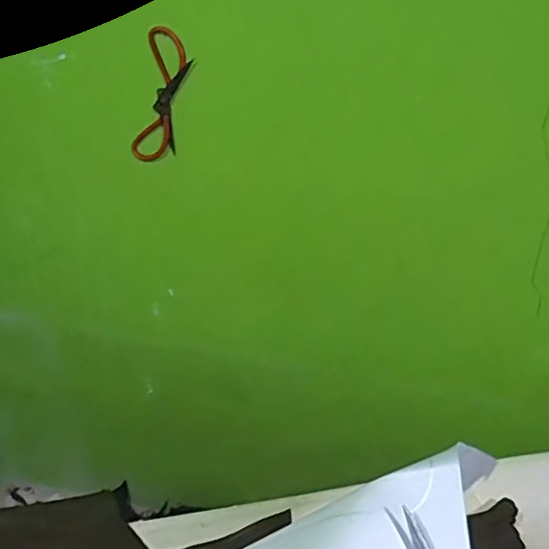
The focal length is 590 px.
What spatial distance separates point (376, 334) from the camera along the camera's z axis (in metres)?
1.227

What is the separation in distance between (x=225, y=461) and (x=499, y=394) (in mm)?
683

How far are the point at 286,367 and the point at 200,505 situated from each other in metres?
0.517

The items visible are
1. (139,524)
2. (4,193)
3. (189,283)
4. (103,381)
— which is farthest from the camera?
(103,381)

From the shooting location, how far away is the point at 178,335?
1.242 meters

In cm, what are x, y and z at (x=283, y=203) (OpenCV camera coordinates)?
(1.6, -13.1, 108.6)

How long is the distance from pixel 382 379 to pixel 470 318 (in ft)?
0.811

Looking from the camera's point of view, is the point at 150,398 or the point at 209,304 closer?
the point at 209,304

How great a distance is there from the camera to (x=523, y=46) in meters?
0.862

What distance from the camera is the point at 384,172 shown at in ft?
3.511

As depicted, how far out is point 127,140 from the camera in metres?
0.988

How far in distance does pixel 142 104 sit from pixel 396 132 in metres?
0.436

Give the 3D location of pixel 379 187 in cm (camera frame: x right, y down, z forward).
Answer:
(19.4, -16.0, 107.9)

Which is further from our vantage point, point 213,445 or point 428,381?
point 213,445

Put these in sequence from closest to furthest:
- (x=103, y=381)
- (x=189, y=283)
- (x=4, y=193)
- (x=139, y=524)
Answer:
(x=139, y=524) → (x=4, y=193) → (x=189, y=283) → (x=103, y=381)

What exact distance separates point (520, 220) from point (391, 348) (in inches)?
14.98

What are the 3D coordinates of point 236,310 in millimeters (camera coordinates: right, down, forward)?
(-77, 72, 1184)

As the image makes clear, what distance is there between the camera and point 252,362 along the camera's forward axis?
4.219 ft

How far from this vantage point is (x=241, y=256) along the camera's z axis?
3.653 feet

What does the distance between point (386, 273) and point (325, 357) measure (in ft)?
0.804

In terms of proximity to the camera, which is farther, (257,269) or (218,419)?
(218,419)

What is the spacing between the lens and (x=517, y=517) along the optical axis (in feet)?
2.776

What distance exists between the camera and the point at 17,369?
1.314 m
